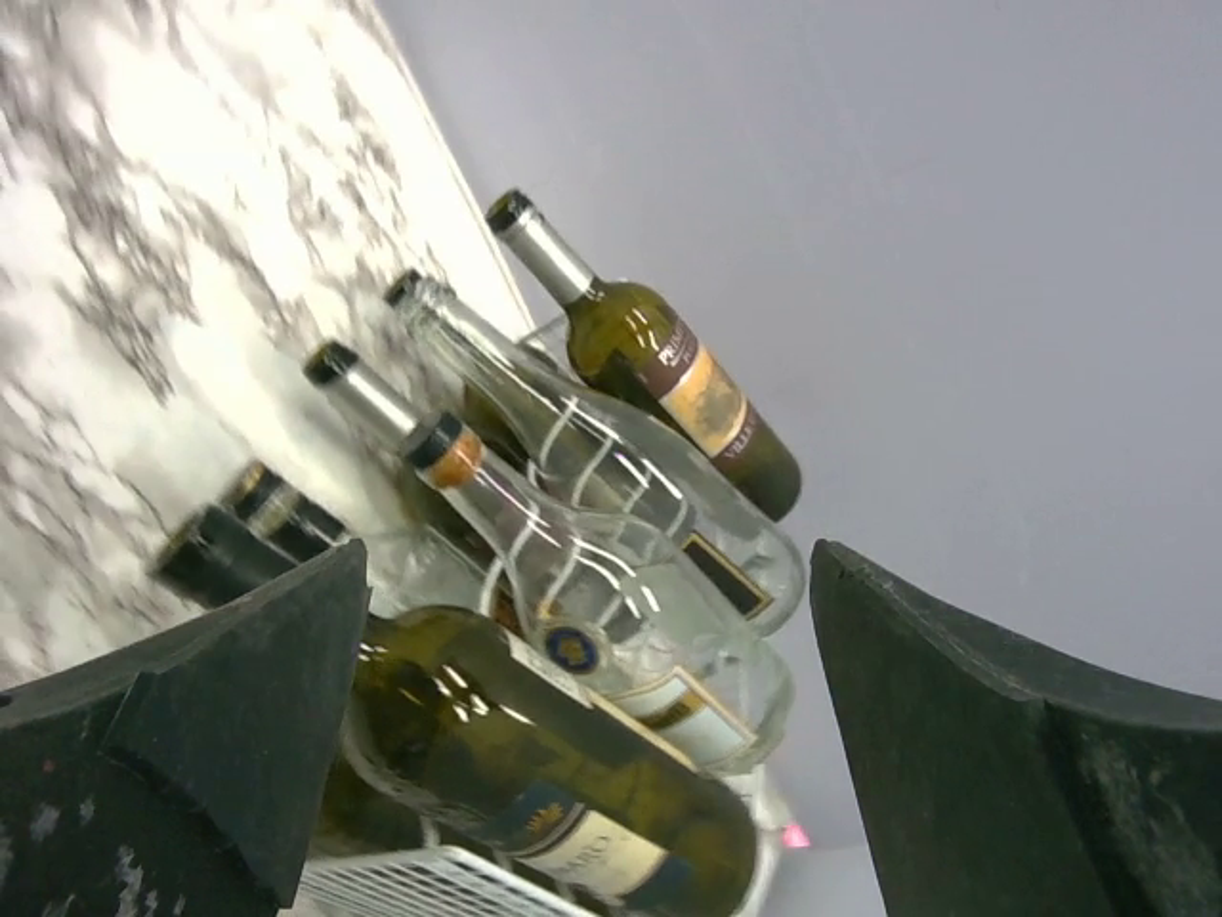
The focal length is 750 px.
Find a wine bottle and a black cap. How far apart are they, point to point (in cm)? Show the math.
Wine bottle: pixel (634, 352), depth ≈ 45.7 cm
Black cap: pixel (333, 358), depth ≈ 41.0 cm
Offset across the image ≈ 16.7 cm
Depth offset = 45.7 - 41.0 = 4.7 cm
Distance = √(offset across the image² + depth offset²) = √(16.7² + 4.7²) = 17.3 cm
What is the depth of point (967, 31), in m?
0.464
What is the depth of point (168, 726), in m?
0.082
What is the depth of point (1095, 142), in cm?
45.2
